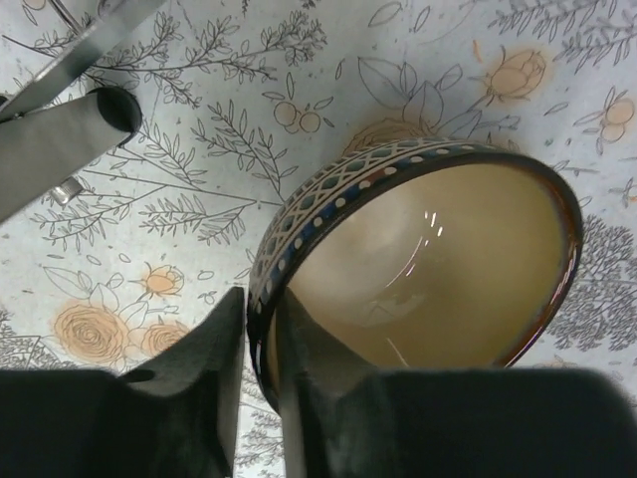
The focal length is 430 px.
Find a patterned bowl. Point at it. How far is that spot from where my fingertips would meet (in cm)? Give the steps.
Where the fingertips would meet: at (259, 297), depth ≈ 14.9 cm
Patterned bowl: at (420, 248), depth ≈ 17.1 cm
Forward = object depth − fingertip depth = 17.1 − 14.9 = 2.2 cm
Right of the fingertips ≈ 6.4 cm
Down from the fingertips ≈ -1.6 cm
Distance = √(forward² + right² + down²) = √(2.2² + 6.4² + (-1.6)²) = 7.0 cm
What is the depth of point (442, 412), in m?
0.03
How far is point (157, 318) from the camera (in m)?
0.22
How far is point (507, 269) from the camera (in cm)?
15.6
